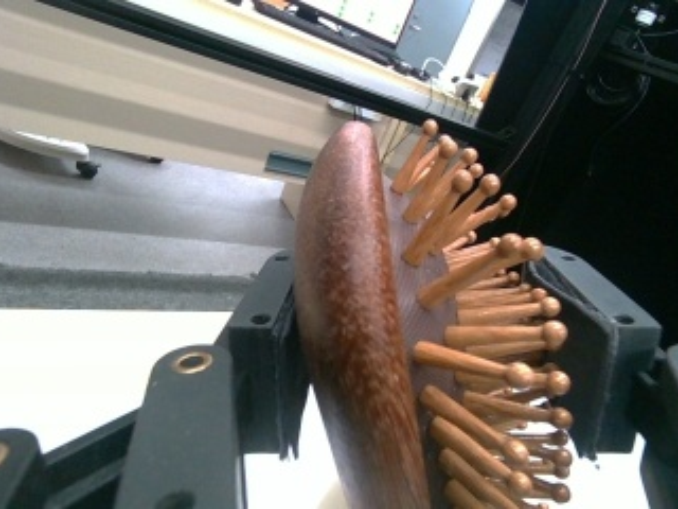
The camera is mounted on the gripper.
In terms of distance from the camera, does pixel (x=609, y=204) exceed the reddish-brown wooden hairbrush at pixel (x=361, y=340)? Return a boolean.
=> true
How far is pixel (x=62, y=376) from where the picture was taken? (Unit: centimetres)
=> 27.5 cm
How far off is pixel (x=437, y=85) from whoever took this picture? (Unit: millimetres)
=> 1491 mm
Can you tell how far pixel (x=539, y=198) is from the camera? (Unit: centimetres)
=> 134.9 cm
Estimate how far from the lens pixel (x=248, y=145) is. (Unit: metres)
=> 1.347 m
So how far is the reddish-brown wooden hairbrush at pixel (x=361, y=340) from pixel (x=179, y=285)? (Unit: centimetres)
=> 139.9 cm
